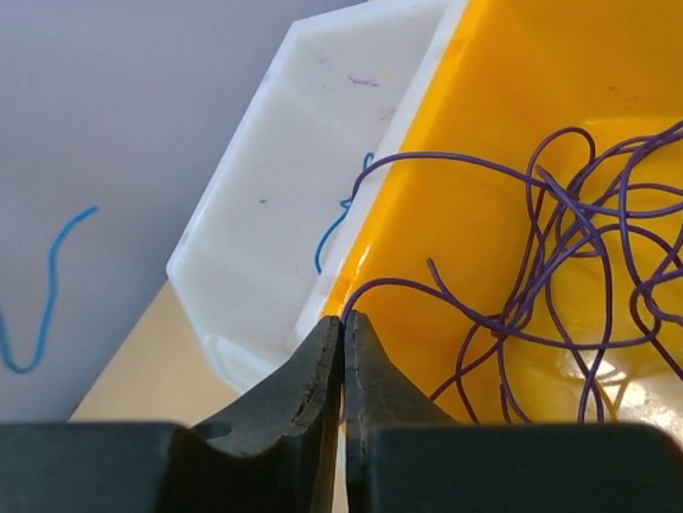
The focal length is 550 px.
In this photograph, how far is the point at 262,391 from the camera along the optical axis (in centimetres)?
9.3

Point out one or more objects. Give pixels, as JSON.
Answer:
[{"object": "dark cables", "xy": [619, 205]}]

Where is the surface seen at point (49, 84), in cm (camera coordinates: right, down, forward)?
(-20.2, -11.9, 38.5)

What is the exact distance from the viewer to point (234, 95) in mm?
435

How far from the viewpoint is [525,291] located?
20.2 cm

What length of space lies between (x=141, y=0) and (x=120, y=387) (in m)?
0.28

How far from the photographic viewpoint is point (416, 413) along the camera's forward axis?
0.268ft

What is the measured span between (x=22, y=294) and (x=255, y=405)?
427 millimetres

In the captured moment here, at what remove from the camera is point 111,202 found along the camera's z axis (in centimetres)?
43.8

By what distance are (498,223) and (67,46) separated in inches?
13.08

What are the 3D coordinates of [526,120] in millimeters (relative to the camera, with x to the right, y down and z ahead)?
(67, -49, 196)

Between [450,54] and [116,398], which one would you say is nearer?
[450,54]

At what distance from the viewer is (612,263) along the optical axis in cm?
19.0

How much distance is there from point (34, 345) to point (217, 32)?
29.6cm

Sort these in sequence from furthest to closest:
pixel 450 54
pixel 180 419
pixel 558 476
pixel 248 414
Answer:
pixel 180 419
pixel 450 54
pixel 248 414
pixel 558 476

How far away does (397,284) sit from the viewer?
16.8cm

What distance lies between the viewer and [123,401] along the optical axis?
0.40 m

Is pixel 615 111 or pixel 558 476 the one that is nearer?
pixel 558 476
